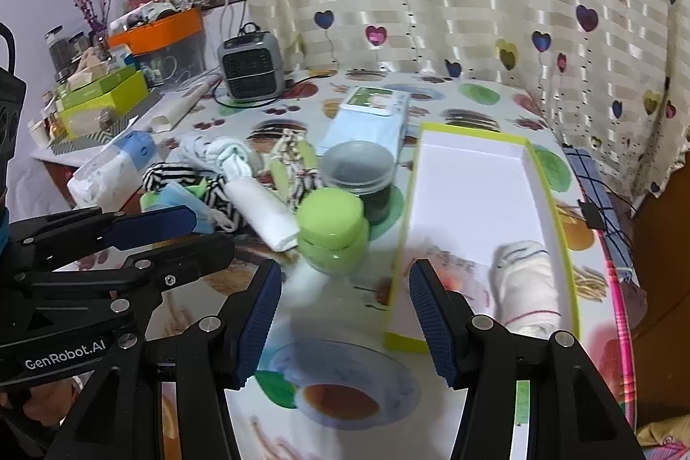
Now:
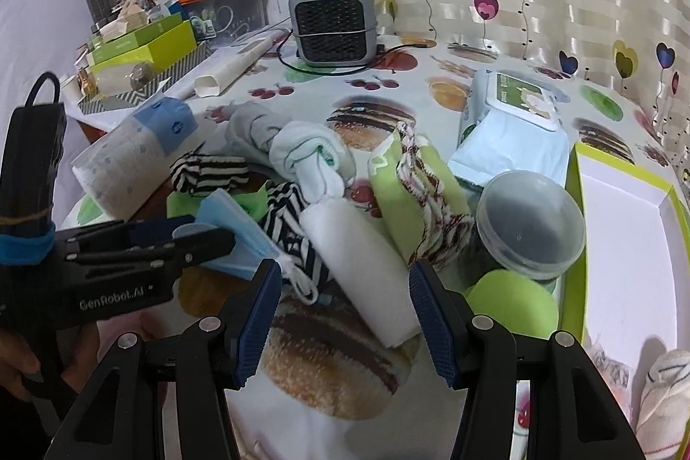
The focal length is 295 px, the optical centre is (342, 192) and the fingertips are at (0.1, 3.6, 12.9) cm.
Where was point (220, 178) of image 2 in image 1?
[175, 177]
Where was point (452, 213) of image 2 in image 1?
[304, 168]
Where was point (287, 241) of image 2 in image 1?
[218, 206]
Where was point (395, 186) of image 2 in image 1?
[280, 165]
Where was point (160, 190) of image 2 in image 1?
[135, 195]
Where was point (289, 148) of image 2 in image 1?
[217, 152]
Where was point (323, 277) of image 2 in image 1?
[241, 222]
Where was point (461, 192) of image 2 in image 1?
[314, 159]
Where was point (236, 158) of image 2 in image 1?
[186, 165]
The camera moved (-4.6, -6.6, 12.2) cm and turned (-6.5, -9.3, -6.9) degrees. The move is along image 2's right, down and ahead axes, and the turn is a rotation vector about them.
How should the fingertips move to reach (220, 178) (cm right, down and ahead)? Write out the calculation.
In image 1: (175, 177)
Lens distortion: too large to triangulate
Depth ≈ 22.9 cm
Right of the camera ≈ -10.1 cm
Down from the camera ≈ -1.2 cm
From the fingertips = (right, down, depth) − fingertips = (-10.1, -1.2, 22.9) − (0.1, 3.6, 12.9) = (-10.2, -4.8, 10.0) cm
Between the fingers? no
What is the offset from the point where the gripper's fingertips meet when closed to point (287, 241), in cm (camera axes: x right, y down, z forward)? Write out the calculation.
In image 1: (218, 206)
Lens distortion: small
Without the rotation = (218, 206) rotated by (6.5, 9.3, 6.9) degrees = (272, 161)
Parallax in y = 161 − 241 = -80 px
Pixels from centre = 161 − 192 = -31 px
Depth = (focal length × move down − pixels from centre × move ahead) ÷ parallax = (295 × (-6.6) − (-31) × 12.2) ÷ (-80) = (-1947 − (-378.2)) ÷ (-80) = -1568.8 ÷ (-80) = 19.6 cm
Right of the camera ≈ -3.8 cm
Down from the camera ≈ 3.4 cm
From the fingertips = (right, down, depth) − fingertips = (-3.8, 3.4, 19.6) − (0.1, 3.6, 12.9) = (-3.9, -0.2, 6.7) cm
Between the fingers? no
